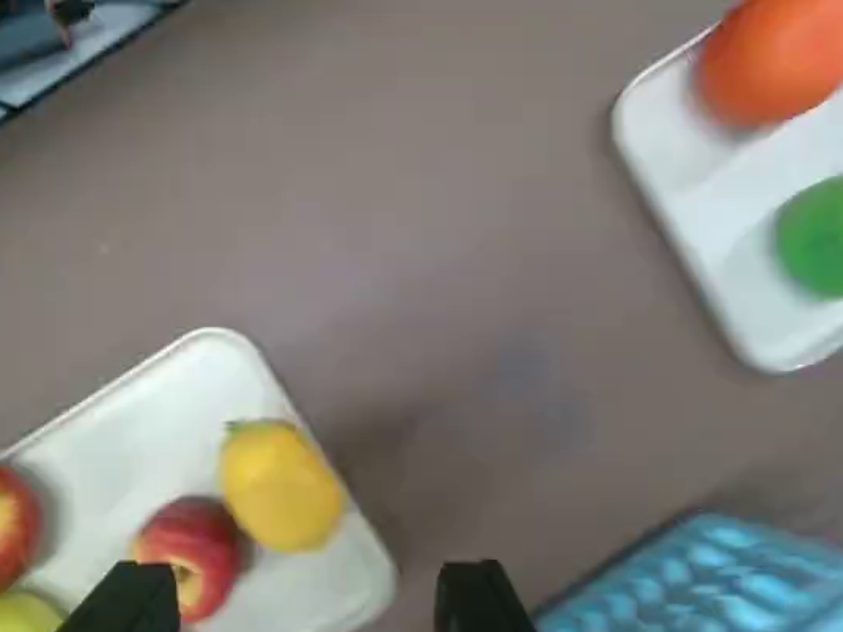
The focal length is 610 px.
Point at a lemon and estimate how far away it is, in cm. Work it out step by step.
Pixel: (282, 486)
Edge pixels: (282, 422), (282, 549)
Apparent span = 549 − 422 = 127 px
True span ≈ 7.5 cm
Distance from the camera = focal length × true span ÷ apparent span = 610 × 7.5 ÷ 127 = 36.0 cm
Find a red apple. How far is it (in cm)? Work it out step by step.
Pixel: (189, 552)
Edge pixels: (160, 509), (229, 595)
Apparent span = √((229 − 160)² + (595 − 509)²) = 110 px
True span ≈ 6.7 cm
Distance from the camera = focal length × true span ÷ apparent span = 610 × 6.7 ÷ 110 = 37.2 cm
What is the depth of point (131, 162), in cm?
38.4
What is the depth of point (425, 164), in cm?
39.0
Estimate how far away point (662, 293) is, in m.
0.401
